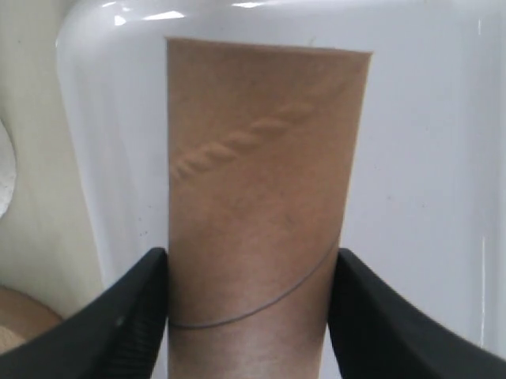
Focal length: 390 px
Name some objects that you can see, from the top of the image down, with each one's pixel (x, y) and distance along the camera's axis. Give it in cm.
white plastic tray: [426, 206]; 18.6 cm
brown round object: [23, 318]; 19.3 cm

